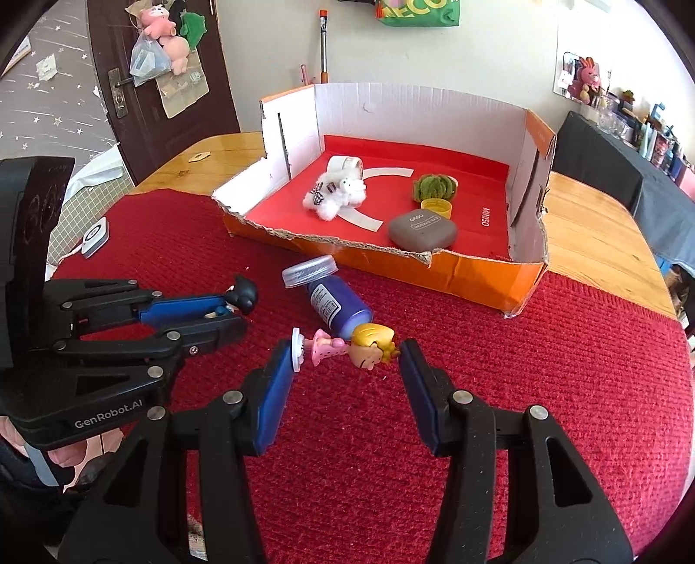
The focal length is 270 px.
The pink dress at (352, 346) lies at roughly 12.0 centimeters from the camera.
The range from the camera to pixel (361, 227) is 24.1 centimeters.
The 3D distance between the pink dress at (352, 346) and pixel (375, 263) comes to 8.4 centimeters.
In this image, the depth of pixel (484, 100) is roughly 22.7 centimeters.
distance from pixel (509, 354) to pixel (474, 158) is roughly 24.3 centimeters
